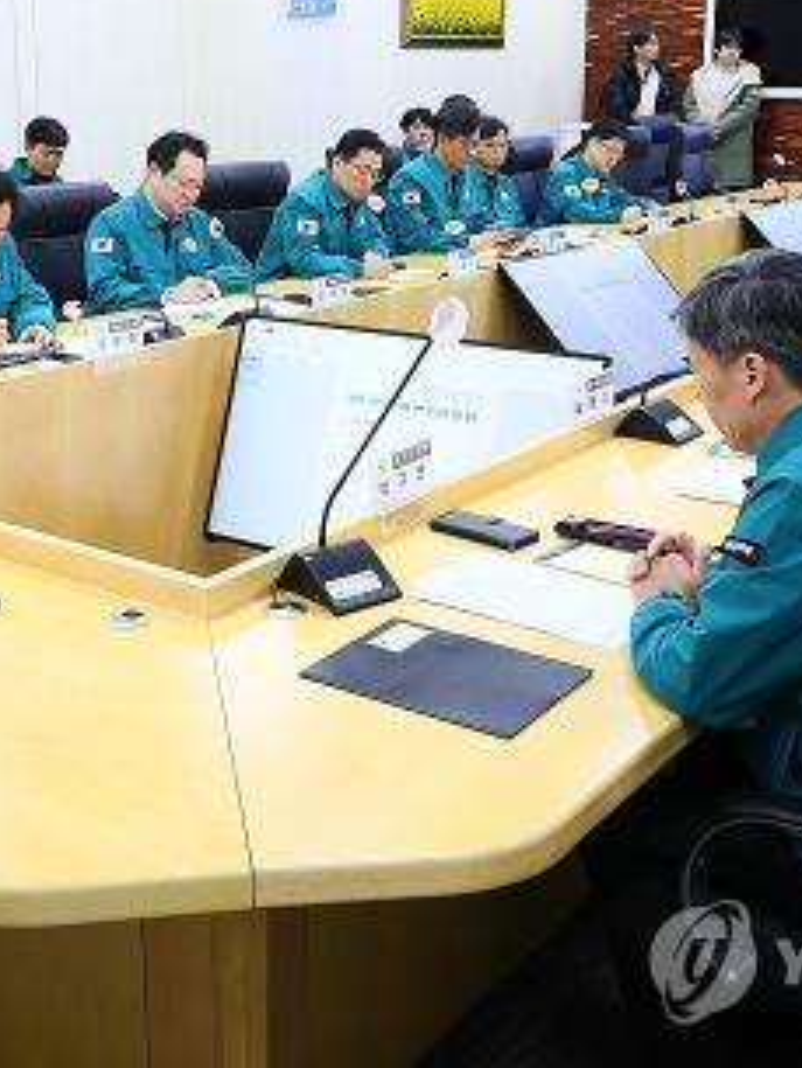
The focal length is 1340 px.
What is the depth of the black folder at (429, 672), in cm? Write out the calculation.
Endpoints: (303, 677), (590, 670)
Real size: about 31.8 cm
Apparent size = sqrt((590 - 303)^2 + (677 - 670)^2) = 287 px
Distance from the camera = focal length * real size / apparent size = 1340 * 31.8 / 287 = 148.5 cm
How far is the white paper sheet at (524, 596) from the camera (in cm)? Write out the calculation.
Endpoints: (422, 577), (628, 632)
Real size: about 27.4 cm
Apparent size = sqrt((628 - 422)^2 + (632 - 577)^2) = 213 px
Distance from the camera = focal length * real size / apparent size = 1340 * 27.4 / 213 = 172.4 cm
